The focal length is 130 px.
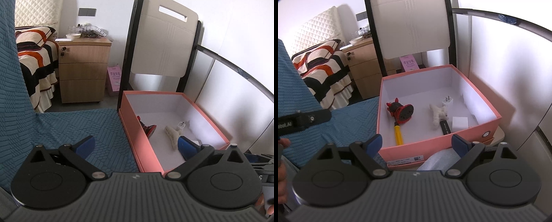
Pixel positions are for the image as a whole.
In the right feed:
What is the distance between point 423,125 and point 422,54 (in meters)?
1.226

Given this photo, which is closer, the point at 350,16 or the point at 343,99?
the point at 343,99

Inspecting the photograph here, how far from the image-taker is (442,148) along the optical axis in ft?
0.925

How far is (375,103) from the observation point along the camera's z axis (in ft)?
1.825

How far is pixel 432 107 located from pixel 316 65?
0.978 metres

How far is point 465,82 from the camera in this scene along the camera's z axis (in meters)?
0.435

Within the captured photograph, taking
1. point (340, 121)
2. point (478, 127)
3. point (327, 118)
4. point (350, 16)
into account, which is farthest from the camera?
point (350, 16)

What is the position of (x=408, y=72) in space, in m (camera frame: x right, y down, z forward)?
(-0.041, -0.137, 0.513)

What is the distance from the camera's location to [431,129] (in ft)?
1.382

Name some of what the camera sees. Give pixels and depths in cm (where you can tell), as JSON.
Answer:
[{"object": "white wall", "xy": [509, 71], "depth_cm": 28.6}, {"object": "pink box", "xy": [475, 126]}]

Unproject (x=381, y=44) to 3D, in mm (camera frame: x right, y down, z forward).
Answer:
(-141, -240, 444)

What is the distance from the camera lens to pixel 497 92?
366mm

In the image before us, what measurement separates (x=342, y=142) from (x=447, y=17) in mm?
664

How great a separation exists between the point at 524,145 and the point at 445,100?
319 millimetres

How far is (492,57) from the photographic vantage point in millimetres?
333

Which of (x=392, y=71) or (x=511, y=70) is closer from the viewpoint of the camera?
(x=511, y=70)

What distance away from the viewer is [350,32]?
3.531ft

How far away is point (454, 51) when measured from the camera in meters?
0.523
